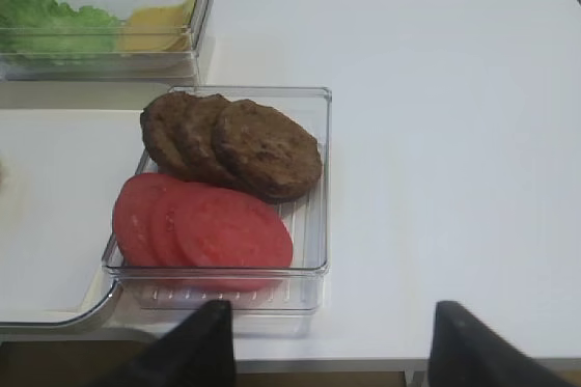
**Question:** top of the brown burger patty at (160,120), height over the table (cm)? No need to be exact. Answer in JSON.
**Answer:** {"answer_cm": 6}

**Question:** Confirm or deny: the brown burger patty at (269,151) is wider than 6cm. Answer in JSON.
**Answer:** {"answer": true}

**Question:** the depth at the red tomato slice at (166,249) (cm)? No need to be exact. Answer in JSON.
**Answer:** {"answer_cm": 31}

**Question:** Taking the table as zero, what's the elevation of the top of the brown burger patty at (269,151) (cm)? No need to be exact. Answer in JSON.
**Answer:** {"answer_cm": 6}

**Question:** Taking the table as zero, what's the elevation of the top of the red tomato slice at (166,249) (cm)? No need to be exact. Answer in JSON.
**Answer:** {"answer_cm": 5}

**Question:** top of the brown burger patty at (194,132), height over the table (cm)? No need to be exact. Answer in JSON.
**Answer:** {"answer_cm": 6}

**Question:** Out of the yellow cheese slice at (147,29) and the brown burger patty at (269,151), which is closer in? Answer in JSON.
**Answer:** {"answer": "brown burger patty"}

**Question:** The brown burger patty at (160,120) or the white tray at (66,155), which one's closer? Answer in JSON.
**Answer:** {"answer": "brown burger patty"}

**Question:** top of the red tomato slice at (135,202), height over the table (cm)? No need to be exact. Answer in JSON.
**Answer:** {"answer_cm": 6}

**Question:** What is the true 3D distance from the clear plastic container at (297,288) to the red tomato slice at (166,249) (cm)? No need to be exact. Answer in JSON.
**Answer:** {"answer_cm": 9}

